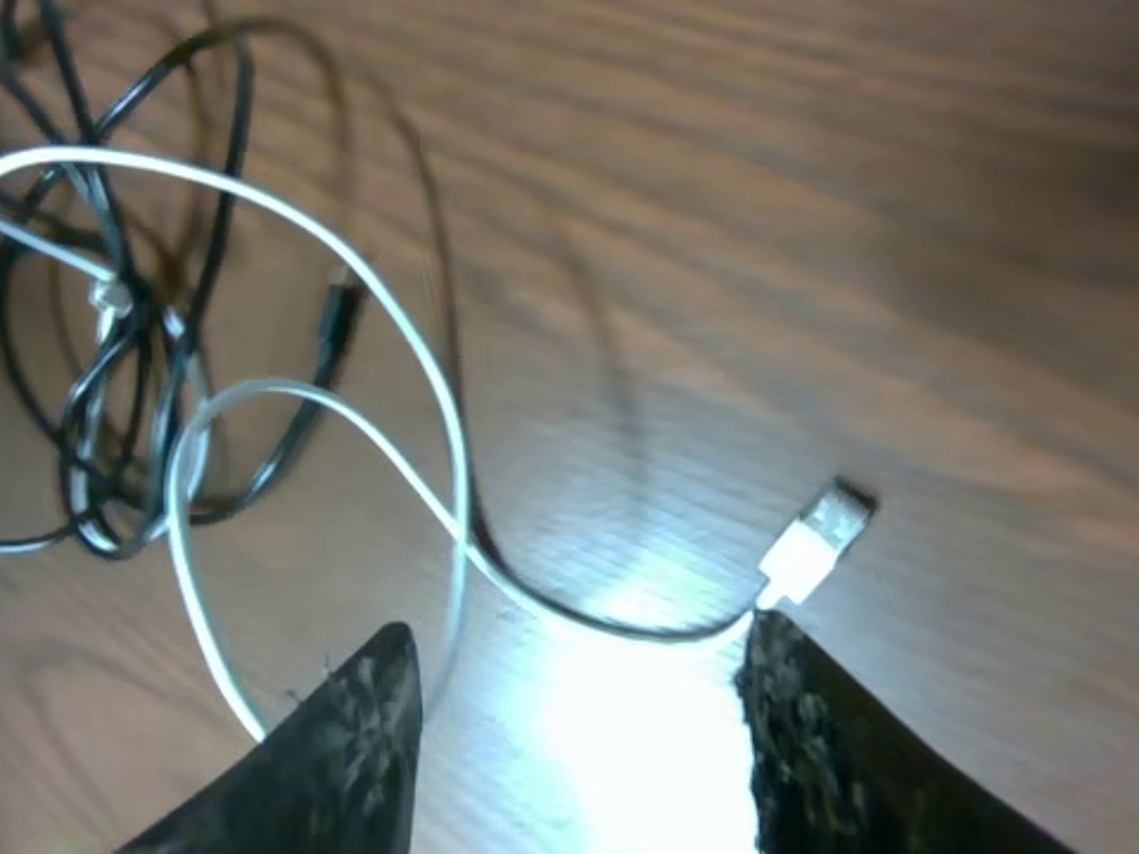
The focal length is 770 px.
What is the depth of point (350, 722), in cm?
7.5
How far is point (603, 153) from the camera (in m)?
0.203
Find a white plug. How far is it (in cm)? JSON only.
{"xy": [800, 558], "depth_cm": 19.0}
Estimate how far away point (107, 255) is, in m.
0.288
